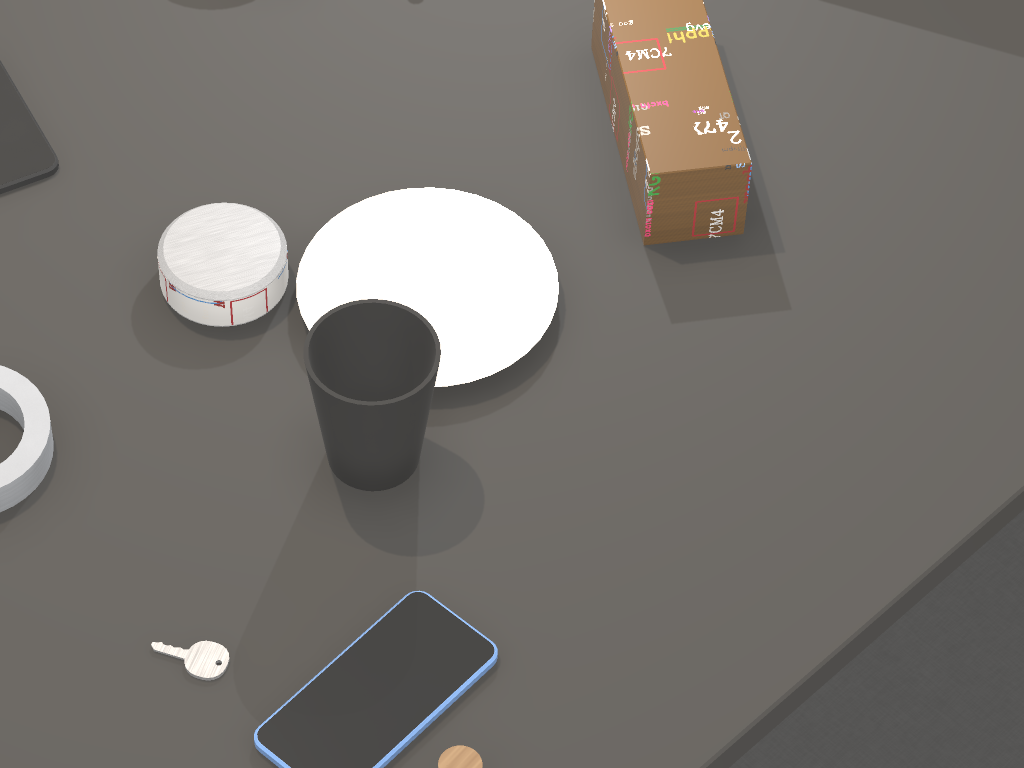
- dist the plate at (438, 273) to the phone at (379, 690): 33 cm
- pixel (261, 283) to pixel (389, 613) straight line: 26 cm
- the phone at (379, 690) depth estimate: 188 cm
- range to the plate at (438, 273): 209 cm
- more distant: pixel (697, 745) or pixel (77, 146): pixel (77, 146)
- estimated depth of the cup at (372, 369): 198 cm
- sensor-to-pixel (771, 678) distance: 190 cm
